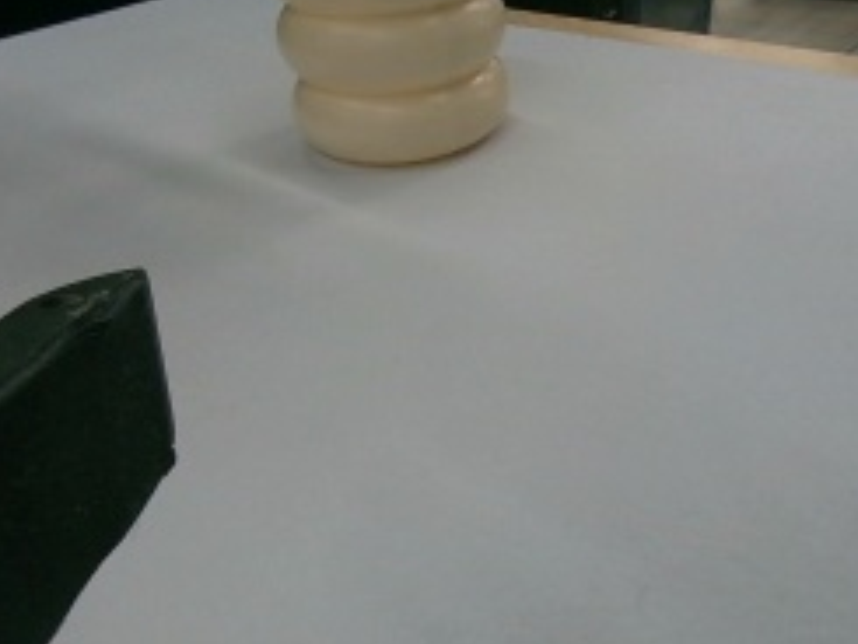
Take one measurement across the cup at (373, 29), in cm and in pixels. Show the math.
True span ≈ 9.7 cm
Edges: (277, 34), (505, 24)
Apparent span = √((505 − 277)² + (34 − 24)²) = 228 px
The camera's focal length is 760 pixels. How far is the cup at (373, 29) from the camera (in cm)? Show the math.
Distance = focal length × true span / apparent span = 760 × 9.7 / 228 = 32.3 cm
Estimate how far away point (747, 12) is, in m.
3.06
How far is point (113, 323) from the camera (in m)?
0.08
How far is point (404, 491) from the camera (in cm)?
18.5
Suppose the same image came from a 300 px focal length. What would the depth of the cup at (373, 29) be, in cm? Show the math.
Distance = focal length × true span / apparent span = 300 × 9.7 / 228 = 12.8 cm
